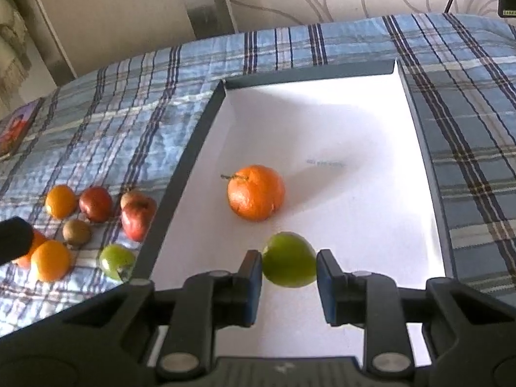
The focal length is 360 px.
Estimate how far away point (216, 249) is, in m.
0.24
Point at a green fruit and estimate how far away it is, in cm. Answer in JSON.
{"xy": [287, 256], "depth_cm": 14.4}
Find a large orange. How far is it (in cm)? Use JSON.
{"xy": [255, 190], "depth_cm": 23.8}
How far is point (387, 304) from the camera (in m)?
0.08
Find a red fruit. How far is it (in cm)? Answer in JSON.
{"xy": [95, 201], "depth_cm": 28.2}
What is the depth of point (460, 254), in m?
0.20
